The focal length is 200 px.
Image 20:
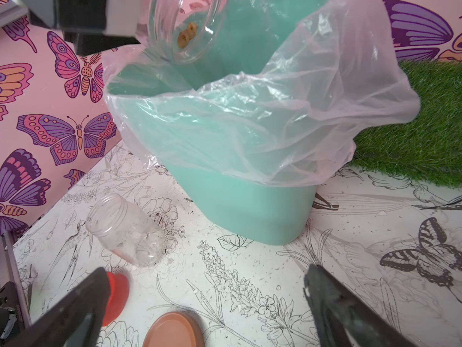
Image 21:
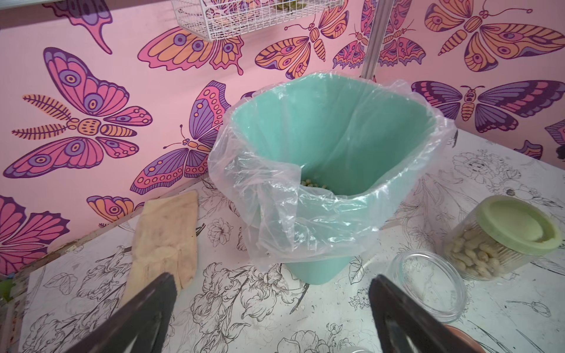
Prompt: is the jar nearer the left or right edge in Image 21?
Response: right

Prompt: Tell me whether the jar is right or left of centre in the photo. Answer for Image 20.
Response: left

